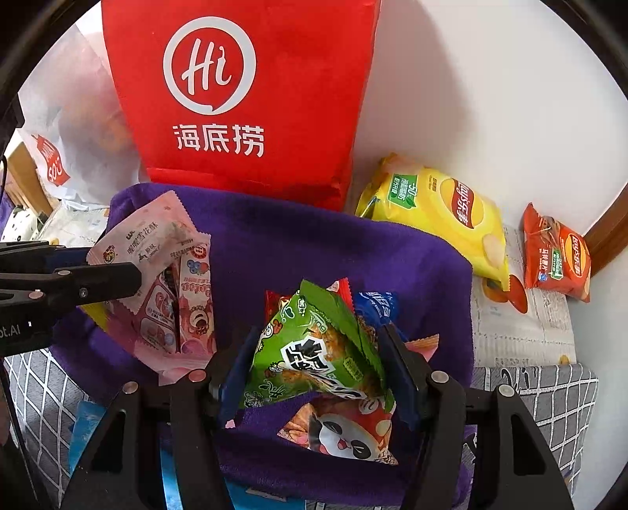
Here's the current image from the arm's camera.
camera-to-point at (470,336) distance: 14.5 cm.
greater camera distance (the point at (365,446), the point at (403,266)): The point at (403,266).
nearer item, the point at (340,403) vs the point at (470,130): The point at (340,403).
